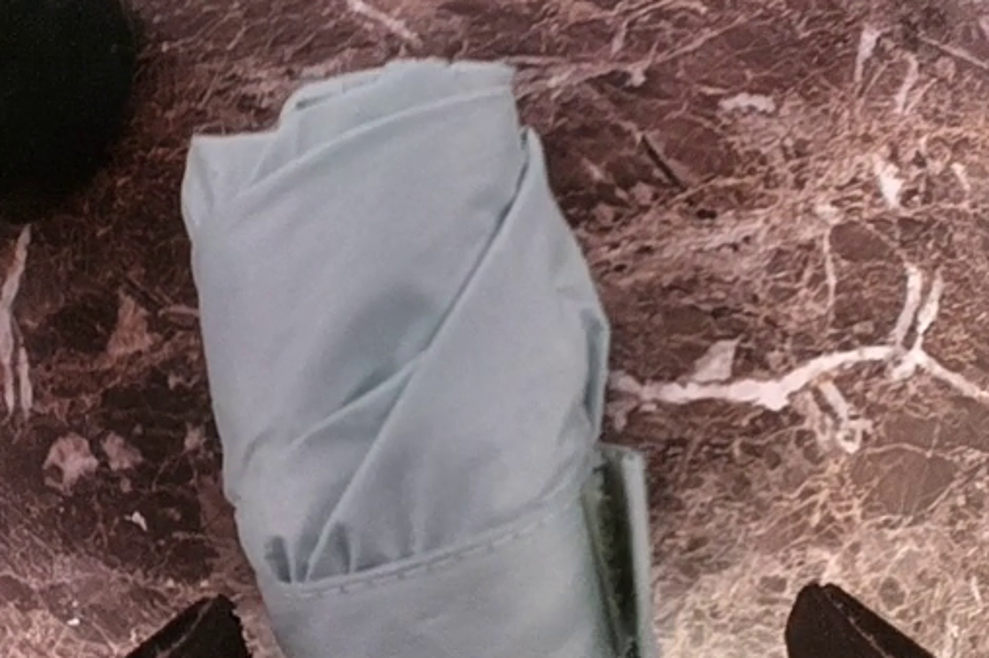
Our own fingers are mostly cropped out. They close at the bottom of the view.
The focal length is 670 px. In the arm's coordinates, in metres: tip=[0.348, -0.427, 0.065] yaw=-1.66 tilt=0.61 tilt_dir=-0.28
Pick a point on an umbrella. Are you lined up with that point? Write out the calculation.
Umbrella: at (396, 400)
Where the gripper would land, going straight down: (521, 638)
Offset right in the image ~ -0.017 m
Offset up in the image ~ 0.038 m
Image right, in the arm's axes = (cos(yaw), sin(yaw)) = (cos(-1.66), sin(-1.66)) = (-0.089, -0.996)
Image up, in the arm's axes = (-sin(yaw), cos(yaw)) = (0.996, -0.089)
Move = offset right * image right + offset up * image up = -0.017 * (-0.089, -0.996) + 0.038 * (0.996, -0.089) = (0.039, 0.014) m
Target = tip + move = (0.348, -0.427) + (0.039, 0.014) = (0.387, -0.413) m
Length of the move = sqrt(0.039**2 + 0.014**2) = 0.041 m
Lined up (within 0.02 m)? 0.041 >= 0.02, so no
